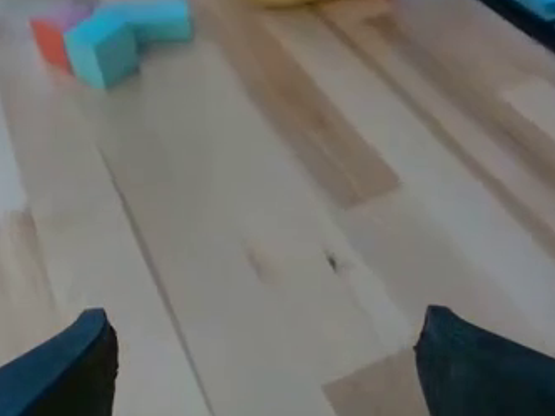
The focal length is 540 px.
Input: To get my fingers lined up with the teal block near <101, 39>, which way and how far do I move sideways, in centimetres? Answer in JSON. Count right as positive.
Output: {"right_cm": -7.7}
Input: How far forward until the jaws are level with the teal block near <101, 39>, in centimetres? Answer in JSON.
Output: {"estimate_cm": 23.9}
